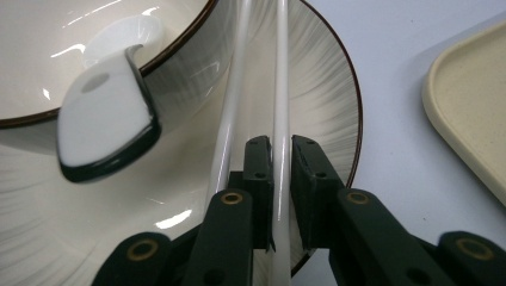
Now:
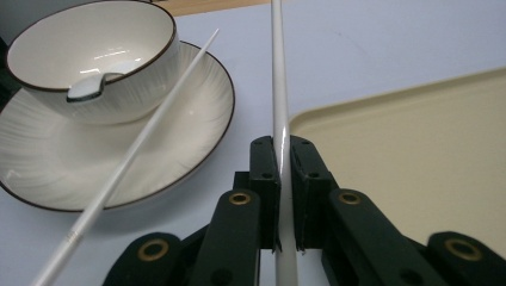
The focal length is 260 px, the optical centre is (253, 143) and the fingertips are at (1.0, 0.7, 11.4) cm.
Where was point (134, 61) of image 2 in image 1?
[141, 15]
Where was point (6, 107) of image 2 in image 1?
out of view
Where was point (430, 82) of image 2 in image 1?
out of view
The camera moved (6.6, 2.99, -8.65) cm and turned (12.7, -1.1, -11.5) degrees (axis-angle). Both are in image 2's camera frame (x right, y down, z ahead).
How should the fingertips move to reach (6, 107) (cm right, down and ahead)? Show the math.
In image 1: out of view, so can't triangulate
Depth: about 20.4 cm
Right of the camera: about -19.6 cm
Down from the camera: about -2.8 cm
Offset = (right, down, depth) - fingertips = (-19.6, -2.8, 20.4) - (1.0, 0.7, 11.4) = (-20.6, -3.5, 9.0) cm
If I closed now, would that point be between the fingertips? no
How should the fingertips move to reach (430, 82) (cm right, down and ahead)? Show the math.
In image 1: out of view, so can't triangulate
Depth: about 24.5 cm
Right of the camera: about 16.9 cm
Down from the camera: about -5.8 cm
Offset = (right, down, depth) - fingertips = (16.9, -5.8, 24.5) - (1.0, 0.7, 11.4) = (15.9, -6.5, 13.1) cm
If I closed now, would that point be between the fingertips? no
